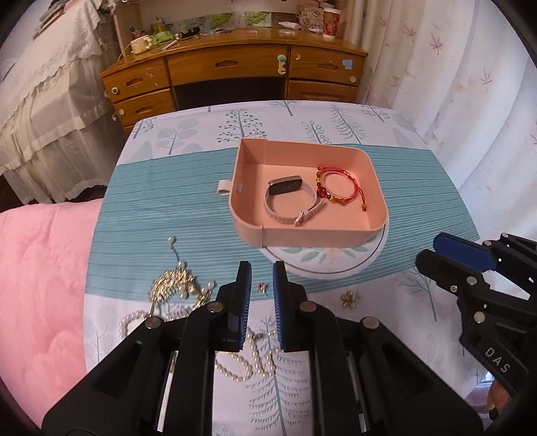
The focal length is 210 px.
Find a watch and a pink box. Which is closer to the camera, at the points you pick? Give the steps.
Watch: at (291, 183), depth ~ 25.7 cm
Pink box: at (263, 161), depth ~ 29.2 cm
Depths: 25.7 < 29.2
Answer: watch
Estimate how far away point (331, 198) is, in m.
0.26
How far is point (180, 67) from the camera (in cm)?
64.9
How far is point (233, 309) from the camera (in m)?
0.08
